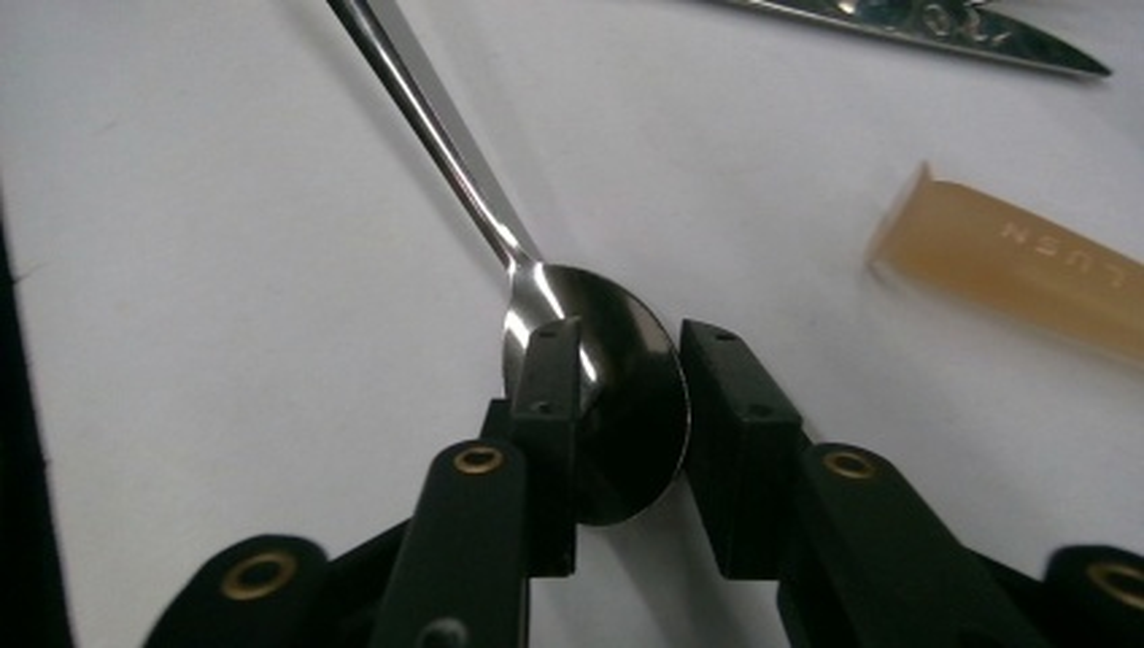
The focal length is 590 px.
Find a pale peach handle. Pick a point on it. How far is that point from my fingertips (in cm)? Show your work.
Where the fingertips would meet: pixel (618, 358), depth ≈ 11.2 cm
Pale peach handle: pixel (964, 241), depth ≈ 10.2 cm
Forward = object depth − fingertip depth = 10.2 − 11.2 = -1.0 cm
Right of the fingertips ≈ 6.0 cm
Down from the fingertips ≈ -2.1 cm
Straight-line distance = √(forward² + right² + down²) = √((-1.0)² + 6.0² + (-2.1)²) = 6.4 cm
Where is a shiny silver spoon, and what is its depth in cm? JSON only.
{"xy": [632, 395], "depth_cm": 9.1}
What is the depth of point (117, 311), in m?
0.136
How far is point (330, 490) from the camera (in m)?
0.113
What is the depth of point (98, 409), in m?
0.127
